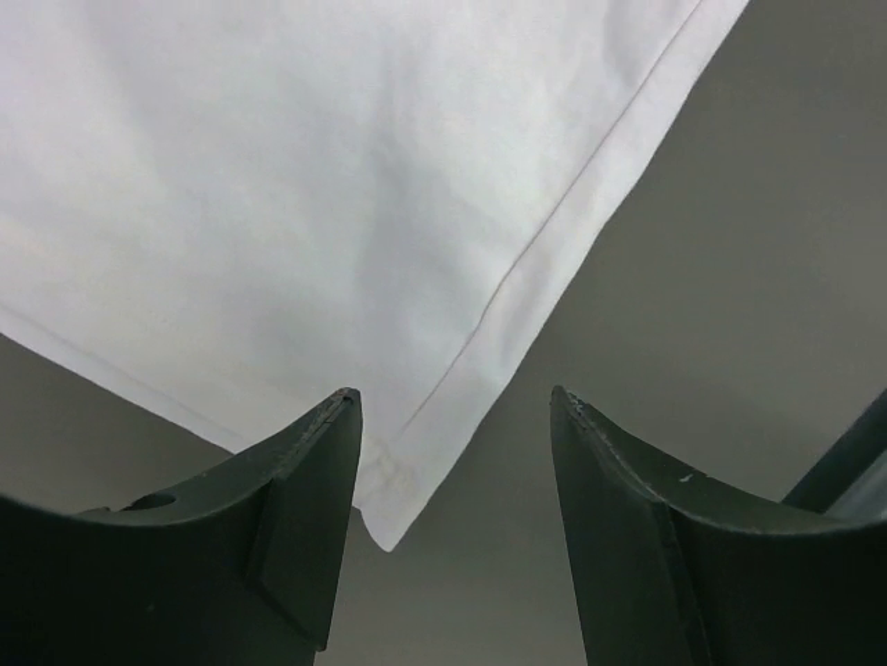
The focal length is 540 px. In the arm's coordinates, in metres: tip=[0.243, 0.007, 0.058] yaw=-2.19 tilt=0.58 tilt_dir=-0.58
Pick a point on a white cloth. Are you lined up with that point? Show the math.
White cloth: pixel (272, 204)
Going straight down, the gripper lands at: (458, 351)
Offset right in the picture ≈ -0.062 m
Offset up in the picture ≈ 0.053 m
Picture right, in the arm's axes = (cos(yaw), sin(yaw)) = (cos(-2.19), sin(-2.19)) = (-0.580, -0.814)
Picture up, in the arm's axes = (-sin(yaw), cos(yaw)) = (0.814, -0.580)
Move = offset right × picture right + offset up × picture up = -0.062 × (-0.580, -0.814) + 0.053 × (0.814, -0.580) = (0.079, 0.020) m
Goal = tip + move = (0.243, 0.007) + (0.079, 0.020) = (0.322, 0.027) m
Length of the move = √(0.079² + 0.020²) = 0.081 m
Lined up (within 0.02 m)? 0.081 ≥ 0.02, so no
